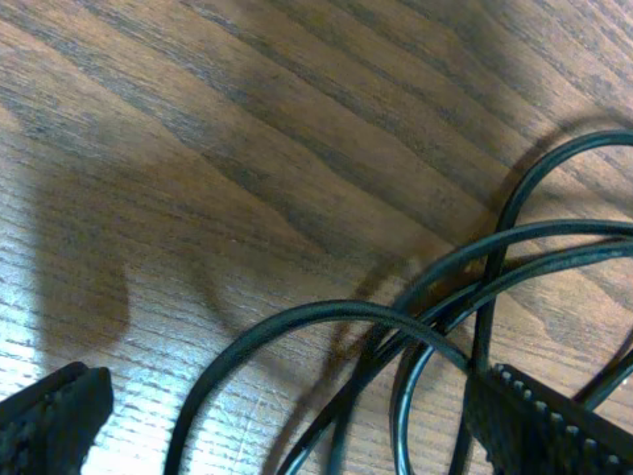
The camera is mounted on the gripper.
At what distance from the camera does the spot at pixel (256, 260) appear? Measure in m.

0.113 m

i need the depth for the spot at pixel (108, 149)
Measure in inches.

3.9 in

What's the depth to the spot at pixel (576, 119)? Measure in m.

0.135 m

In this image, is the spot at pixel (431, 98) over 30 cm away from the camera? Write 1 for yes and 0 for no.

0

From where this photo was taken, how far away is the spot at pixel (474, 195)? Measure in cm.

12.9 cm

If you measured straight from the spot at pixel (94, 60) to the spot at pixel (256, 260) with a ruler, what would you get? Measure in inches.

2.4 in

